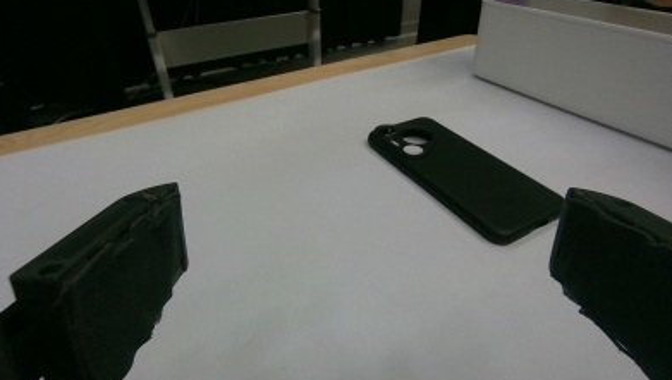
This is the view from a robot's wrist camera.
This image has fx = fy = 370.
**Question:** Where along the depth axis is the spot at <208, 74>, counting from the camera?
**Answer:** About 82.6 in.

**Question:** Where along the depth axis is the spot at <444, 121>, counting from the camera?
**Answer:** About 15.5 in.

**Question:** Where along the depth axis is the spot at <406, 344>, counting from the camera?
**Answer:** About 7.7 in.

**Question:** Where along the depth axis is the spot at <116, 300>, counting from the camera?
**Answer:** About 2.5 in.

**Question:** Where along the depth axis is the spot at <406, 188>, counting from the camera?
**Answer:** About 11.8 in.

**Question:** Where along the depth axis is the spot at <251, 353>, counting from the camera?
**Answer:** About 7.5 in.

